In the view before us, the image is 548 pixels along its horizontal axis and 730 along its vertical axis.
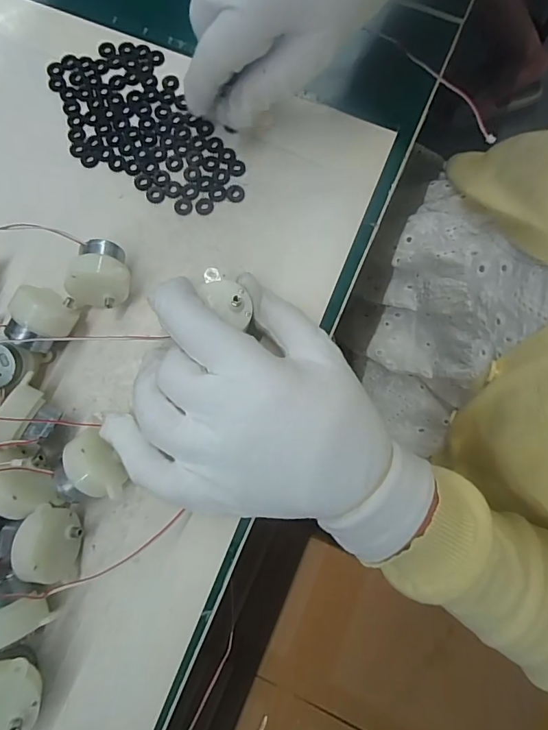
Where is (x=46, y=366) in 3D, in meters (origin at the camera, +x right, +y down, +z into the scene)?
(-0.126, 0.000, 0.236)

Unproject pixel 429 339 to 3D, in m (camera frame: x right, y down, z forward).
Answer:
(0.123, -0.021, 0.347)

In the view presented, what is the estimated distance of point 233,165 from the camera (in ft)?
0.84

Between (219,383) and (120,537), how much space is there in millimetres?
103

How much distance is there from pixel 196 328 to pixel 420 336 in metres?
0.22

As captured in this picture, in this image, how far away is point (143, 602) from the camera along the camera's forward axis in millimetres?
225

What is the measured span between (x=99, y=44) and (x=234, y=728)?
0.57 metres

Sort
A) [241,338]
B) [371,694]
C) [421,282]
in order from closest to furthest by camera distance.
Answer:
[241,338]
[421,282]
[371,694]

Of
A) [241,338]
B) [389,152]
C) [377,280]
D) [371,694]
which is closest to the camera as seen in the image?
[241,338]

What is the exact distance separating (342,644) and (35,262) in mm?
458

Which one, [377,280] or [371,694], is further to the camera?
[371,694]

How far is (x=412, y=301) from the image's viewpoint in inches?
13.51

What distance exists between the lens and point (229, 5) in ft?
0.60

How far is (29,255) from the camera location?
0.25 metres

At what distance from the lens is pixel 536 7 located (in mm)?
911

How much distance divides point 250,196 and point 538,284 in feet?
0.54

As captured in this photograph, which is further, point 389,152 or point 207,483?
point 389,152

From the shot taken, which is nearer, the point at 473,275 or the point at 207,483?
the point at 207,483

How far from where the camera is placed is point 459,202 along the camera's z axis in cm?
32.6

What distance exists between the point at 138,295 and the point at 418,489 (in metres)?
0.18

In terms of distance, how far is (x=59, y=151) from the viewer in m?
0.25

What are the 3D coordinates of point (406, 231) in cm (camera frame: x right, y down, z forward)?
(10.2, -10.4, 33.3)

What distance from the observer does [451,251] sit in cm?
29.2
